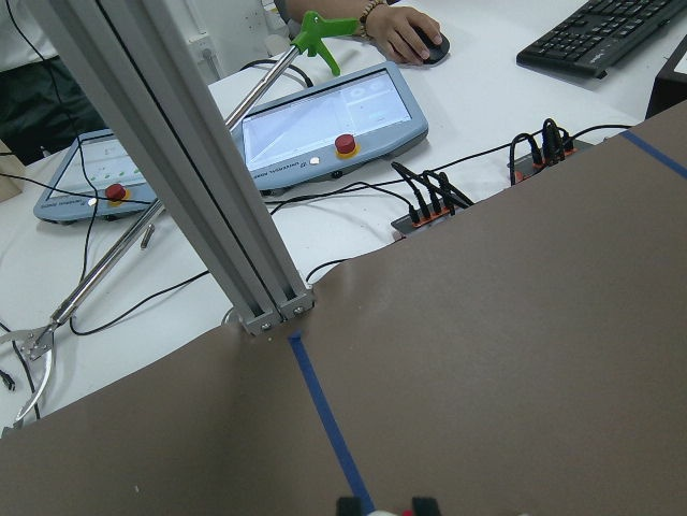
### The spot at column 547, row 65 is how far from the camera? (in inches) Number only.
30.6

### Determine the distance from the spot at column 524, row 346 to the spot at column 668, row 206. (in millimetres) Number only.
198

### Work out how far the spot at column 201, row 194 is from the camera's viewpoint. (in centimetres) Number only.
33.9

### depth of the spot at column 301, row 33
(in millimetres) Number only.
853

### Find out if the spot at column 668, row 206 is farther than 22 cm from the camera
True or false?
true

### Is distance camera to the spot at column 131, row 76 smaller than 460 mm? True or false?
true

